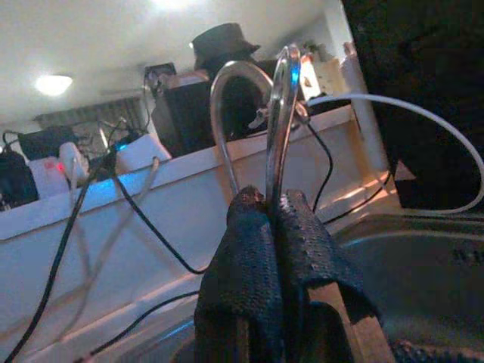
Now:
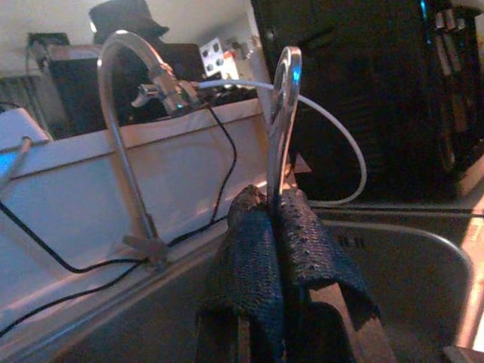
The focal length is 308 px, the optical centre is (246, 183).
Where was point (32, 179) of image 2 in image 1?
[157, 192]
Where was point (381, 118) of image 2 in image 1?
out of view
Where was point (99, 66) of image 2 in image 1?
[211, 92]
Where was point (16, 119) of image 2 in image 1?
[147, 142]
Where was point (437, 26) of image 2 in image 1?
out of view
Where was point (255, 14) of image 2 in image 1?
[348, 19]
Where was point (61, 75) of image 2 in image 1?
[173, 101]
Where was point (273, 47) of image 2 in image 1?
[369, 53]
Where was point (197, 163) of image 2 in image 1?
[292, 173]
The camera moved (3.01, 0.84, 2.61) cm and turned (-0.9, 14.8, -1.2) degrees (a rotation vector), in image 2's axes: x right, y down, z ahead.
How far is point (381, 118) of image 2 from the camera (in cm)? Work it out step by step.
Same point in image 1: out of view, so can't triangulate
Estimated depth ~ 47.4 cm
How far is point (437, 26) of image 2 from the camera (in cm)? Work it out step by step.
Same point in image 1: out of view, so can't triangulate
Estimated depth ~ 43.3 cm
